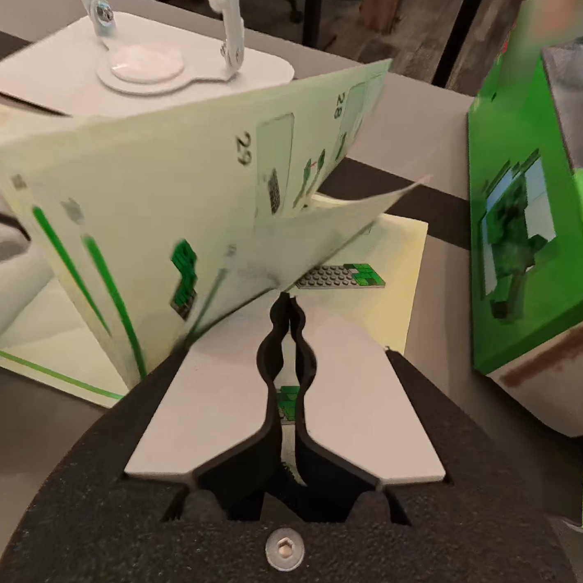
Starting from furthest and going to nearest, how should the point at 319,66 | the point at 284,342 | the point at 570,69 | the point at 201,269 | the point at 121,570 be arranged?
the point at 319,66, the point at 570,69, the point at 284,342, the point at 201,269, the point at 121,570

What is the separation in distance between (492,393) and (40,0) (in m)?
0.561

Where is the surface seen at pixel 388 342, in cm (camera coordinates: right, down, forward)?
(5.2, 2.9, 17.7)

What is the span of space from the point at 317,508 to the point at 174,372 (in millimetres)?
94

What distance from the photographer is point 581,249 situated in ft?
0.407

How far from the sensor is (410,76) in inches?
70.62

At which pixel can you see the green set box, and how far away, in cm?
[534,225], 15.6 cm

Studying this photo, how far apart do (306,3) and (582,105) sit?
6.056 feet

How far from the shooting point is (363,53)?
1.898 meters

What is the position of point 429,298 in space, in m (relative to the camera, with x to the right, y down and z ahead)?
(0.082, 0.006, 0.197)

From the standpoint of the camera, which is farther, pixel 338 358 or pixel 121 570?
pixel 338 358

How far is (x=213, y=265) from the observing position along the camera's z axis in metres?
0.115

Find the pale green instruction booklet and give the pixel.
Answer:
(385, 267)

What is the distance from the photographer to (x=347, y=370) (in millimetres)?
87

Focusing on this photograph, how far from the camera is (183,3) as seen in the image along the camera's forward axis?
2.096 meters

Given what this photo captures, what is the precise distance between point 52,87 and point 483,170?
34.1 cm

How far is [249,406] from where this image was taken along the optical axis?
7.5cm

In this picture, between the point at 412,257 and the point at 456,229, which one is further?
the point at 456,229

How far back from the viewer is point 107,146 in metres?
0.085
